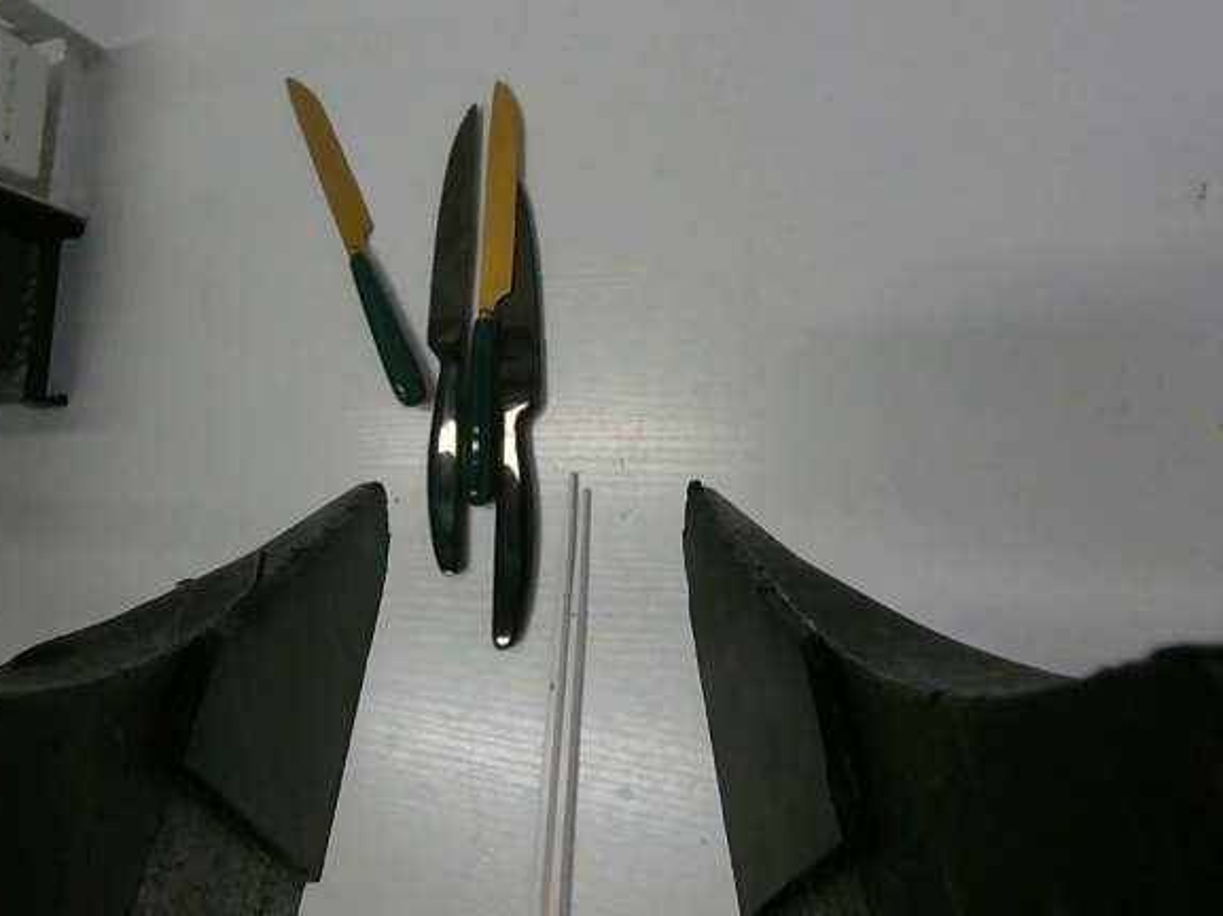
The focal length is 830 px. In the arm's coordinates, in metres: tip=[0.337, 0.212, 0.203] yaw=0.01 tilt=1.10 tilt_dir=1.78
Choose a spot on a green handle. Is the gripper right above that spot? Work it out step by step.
Green handle: at (397, 353)
Spot straight below the gripper: (733, 535)
Gap right in the image ≈ -0.145 m
Gap up in the image ≈ 0.082 m
Image right, in the arm's axes = (cos(yaw), sin(yaw)) = (cos(0.01), sin(0.01)) = (1.000, 0.010)
Image up, in the arm's axes = (-sin(yaw), cos(yaw)) = (-0.010, 1.000)
Move = gap right × image right + gap up × image up = -0.145 × (1.000, 0.010) + 0.082 × (-0.010, 1.000) = (-0.146, 0.081) m
Goal = tip + move = (0.337, 0.212) + (-0.146, 0.081) = (0.191, 0.293) m
Length of the move = √((-0.146)² + 0.081²) = 0.167 m
Lined up (within 0.02 m)? 0.167 ≥ 0.02, so no
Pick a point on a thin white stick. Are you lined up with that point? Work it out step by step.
Thin white stick: at (541, 878)
Spot straight below the gripper: (733, 535)
Gap right in the image ≈ -0.079 m
Gap up in the image ≈ -0.134 m
Image right, in the arm's axes = (cos(yaw), sin(yaw)) = (cos(0.01), sin(0.01)) = (1.000, 0.010)
Image up, in the arm's axes = (-sin(yaw), cos(yaw)) = (-0.010, 1.000)
Move = gap right × image right + gap up × image up = -0.079 × (1.000, 0.010) + (-0.134) × (-0.010, 1.000) = (-0.078, -0.135) m
Goal = tip + move = (0.337, 0.212) + (-0.078, -0.135) = (0.259, 0.077) m
Length of the move = √((-0.078)² + (-0.135)²) = 0.156 m
Lined up (within 0.02 m)? 0.156 ≥ 0.02, so no
